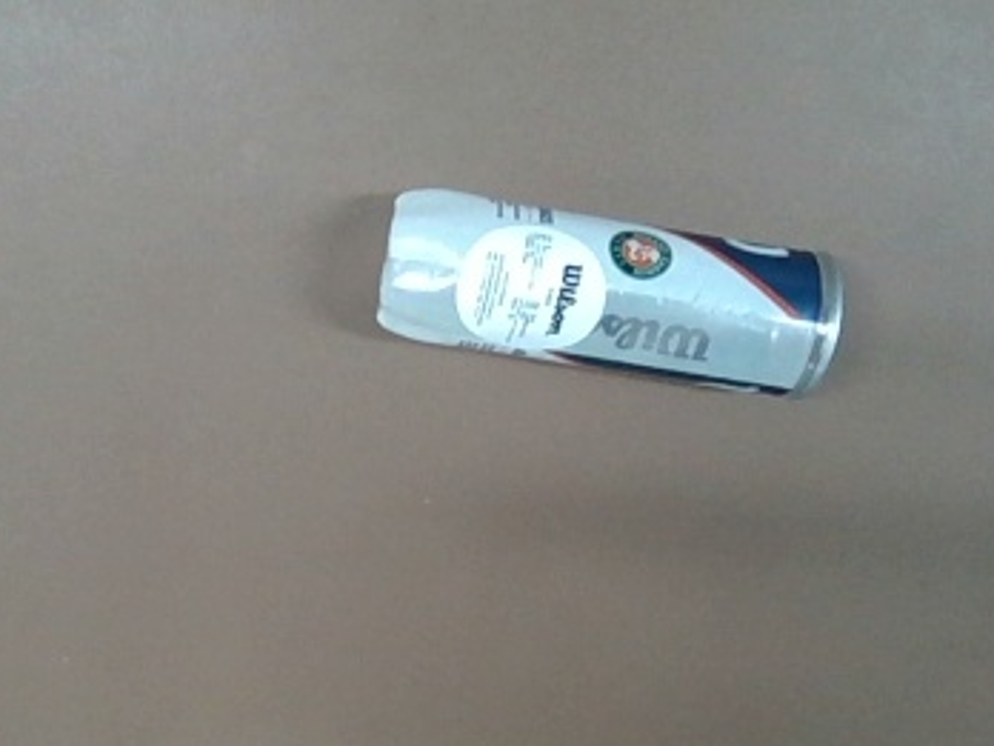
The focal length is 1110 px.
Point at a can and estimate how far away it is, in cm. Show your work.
Position in the image: (487, 275)
Edge pixels: (388, 258), (838, 333)
Span in pixels = sqrt((838 - 388)^2 + (333 - 258)^2) = 456 px
True span ≈ 21.7 cm
Distance from the camera = focal length * true span / span in pixels = 1110 * 21.7 / 456 = 52.8 cm
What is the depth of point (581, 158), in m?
0.578
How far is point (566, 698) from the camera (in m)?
0.647
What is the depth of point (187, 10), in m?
0.570
